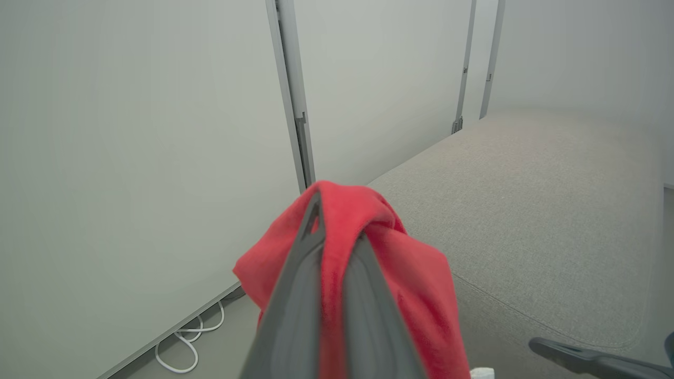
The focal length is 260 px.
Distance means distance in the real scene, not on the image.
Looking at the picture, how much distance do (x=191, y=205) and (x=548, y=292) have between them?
0.706 m

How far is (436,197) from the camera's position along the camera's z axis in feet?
1.829

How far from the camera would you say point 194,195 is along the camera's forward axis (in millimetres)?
610

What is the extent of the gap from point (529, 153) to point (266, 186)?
0.726 m

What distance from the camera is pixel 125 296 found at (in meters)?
0.565

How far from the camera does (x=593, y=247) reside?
15.68 inches

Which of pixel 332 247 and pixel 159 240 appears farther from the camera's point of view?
pixel 159 240

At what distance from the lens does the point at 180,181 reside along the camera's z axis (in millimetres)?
578

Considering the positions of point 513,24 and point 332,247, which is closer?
point 332,247

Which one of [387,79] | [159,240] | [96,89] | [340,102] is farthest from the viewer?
[387,79]

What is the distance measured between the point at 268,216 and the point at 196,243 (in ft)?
0.687

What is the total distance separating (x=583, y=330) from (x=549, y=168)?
1.331ft

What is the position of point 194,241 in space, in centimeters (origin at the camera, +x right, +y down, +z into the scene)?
(-35.9, 15.5, 64.5)

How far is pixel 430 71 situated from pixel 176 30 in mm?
1012

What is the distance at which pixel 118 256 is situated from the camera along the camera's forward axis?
532mm

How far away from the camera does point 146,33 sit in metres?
0.451

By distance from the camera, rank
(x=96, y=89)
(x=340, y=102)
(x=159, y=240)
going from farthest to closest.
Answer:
(x=340, y=102) > (x=159, y=240) > (x=96, y=89)

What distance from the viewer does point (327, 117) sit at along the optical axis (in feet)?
2.710

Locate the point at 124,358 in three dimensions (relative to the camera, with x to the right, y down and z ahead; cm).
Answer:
(-52.2, 44.0, 60.1)

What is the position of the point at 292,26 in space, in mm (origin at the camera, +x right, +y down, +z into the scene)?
(-107, -381, 625)

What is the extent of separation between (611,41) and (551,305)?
3.869 ft

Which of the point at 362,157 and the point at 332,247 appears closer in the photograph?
the point at 332,247

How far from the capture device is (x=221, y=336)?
2.284 feet
